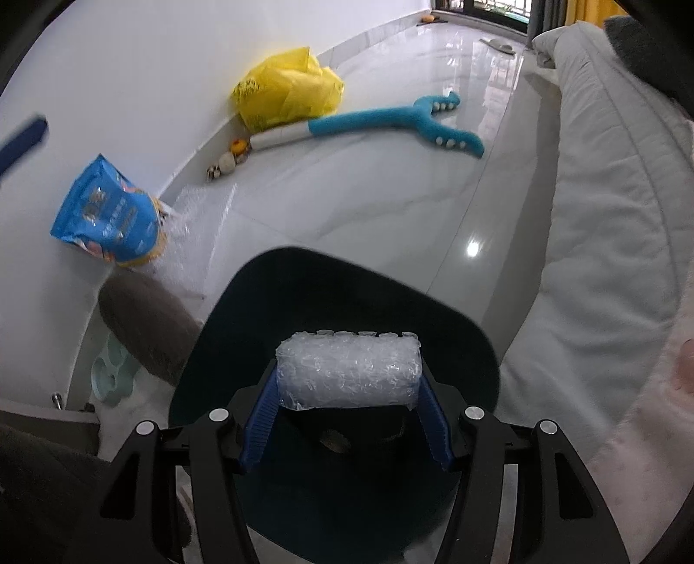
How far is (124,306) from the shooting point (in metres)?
0.281

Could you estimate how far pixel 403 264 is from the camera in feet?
1.587

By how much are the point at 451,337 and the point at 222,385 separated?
212 millimetres

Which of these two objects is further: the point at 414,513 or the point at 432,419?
the point at 414,513

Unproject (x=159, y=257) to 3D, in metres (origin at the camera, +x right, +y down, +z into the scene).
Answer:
(-0.467, -0.088, 0.540)

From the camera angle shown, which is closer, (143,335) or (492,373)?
(492,373)

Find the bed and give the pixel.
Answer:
[607, 216]

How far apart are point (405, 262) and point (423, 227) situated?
85 mm

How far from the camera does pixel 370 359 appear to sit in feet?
0.342

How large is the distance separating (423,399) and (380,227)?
45.8cm

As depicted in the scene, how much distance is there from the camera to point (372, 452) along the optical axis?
358 mm

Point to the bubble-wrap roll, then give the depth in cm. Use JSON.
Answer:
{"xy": [349, 370], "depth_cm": 10.3}

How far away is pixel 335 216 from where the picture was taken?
1.781 feet

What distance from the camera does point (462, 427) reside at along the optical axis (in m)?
0.070

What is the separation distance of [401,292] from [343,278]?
1.79 inches

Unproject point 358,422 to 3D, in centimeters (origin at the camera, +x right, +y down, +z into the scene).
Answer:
(1.8, 20.2, 38.4)

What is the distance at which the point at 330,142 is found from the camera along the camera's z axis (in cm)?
62.6

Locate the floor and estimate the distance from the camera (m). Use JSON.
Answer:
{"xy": [390, 208], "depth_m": 0.528}

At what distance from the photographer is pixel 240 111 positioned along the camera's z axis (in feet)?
1.903

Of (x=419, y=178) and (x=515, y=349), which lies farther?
(x=419, y=178)
